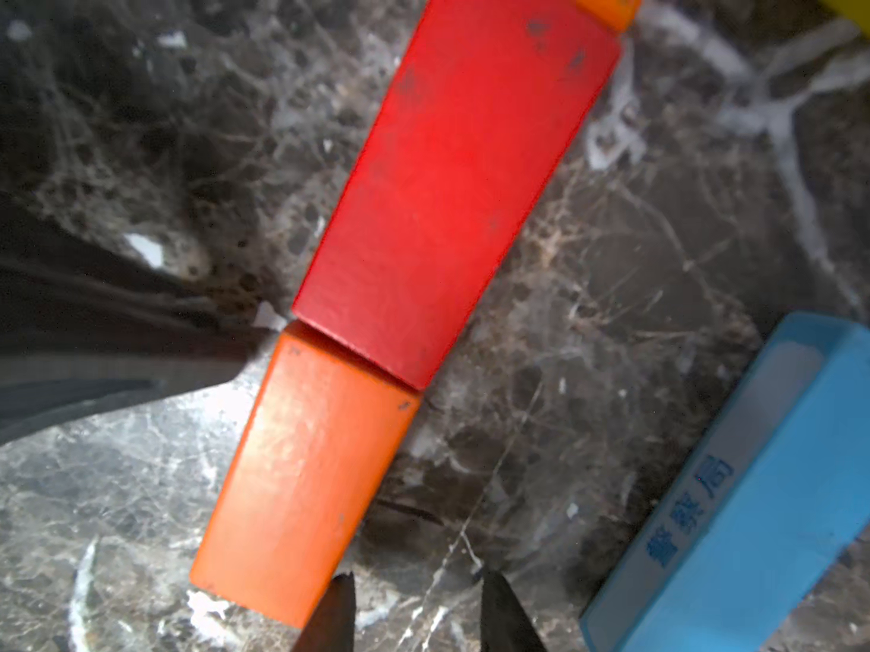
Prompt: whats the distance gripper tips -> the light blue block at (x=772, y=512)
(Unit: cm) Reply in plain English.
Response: I'd put it at 8 centimeters.

